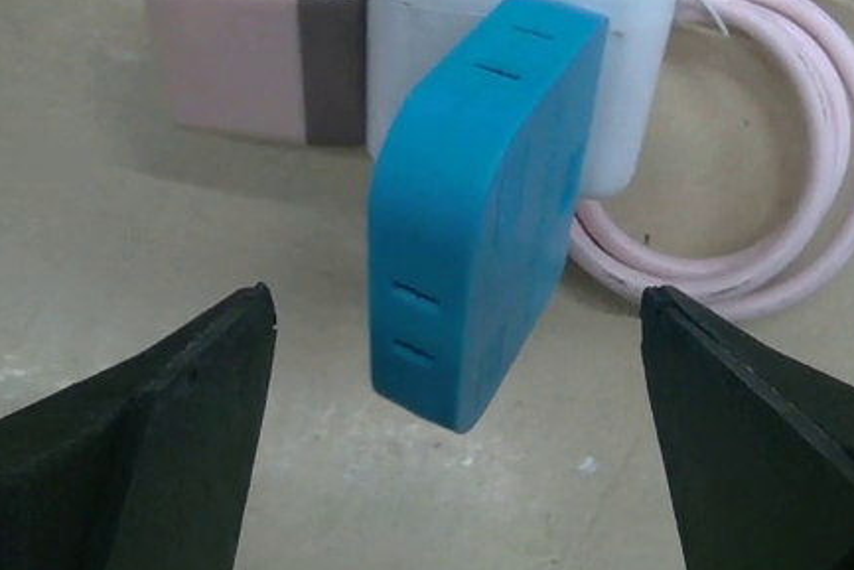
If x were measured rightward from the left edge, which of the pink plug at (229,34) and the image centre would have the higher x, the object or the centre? the centre
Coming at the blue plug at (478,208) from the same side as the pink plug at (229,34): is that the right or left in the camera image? left
